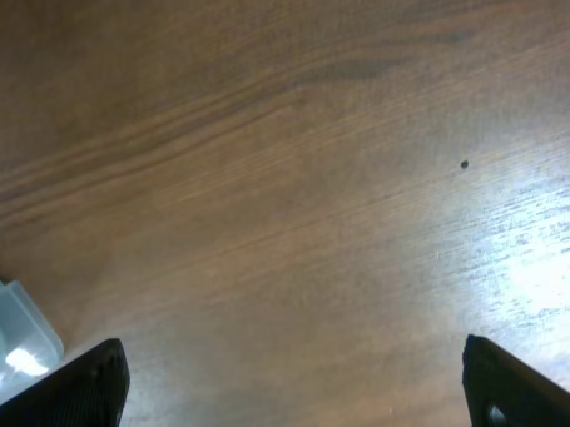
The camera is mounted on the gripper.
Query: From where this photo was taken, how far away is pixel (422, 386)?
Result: 305 mm
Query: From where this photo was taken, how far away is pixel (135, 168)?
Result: 261 mm
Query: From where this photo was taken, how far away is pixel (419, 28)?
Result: 226 mm
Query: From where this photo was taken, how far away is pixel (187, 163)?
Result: 258 mm
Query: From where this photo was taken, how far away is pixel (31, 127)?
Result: 255 mm
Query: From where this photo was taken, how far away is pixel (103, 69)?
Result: 242 mm
